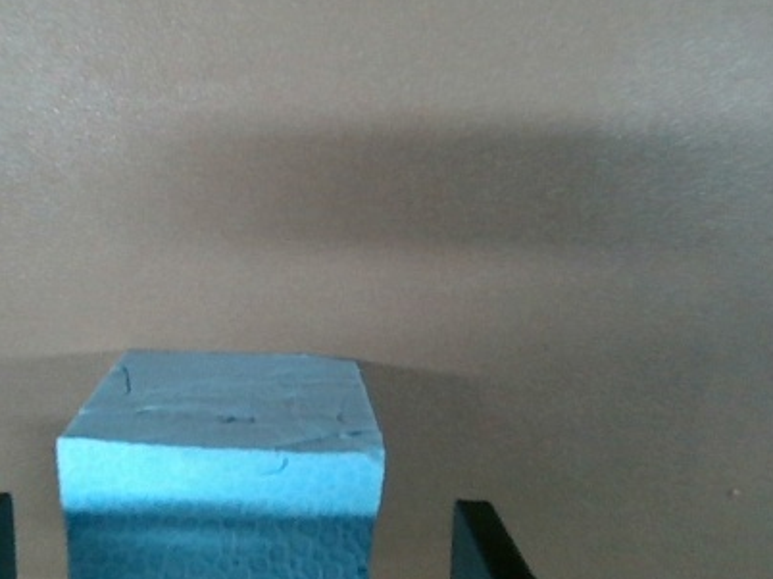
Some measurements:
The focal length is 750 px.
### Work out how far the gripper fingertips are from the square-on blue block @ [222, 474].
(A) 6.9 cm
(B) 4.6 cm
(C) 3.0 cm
B

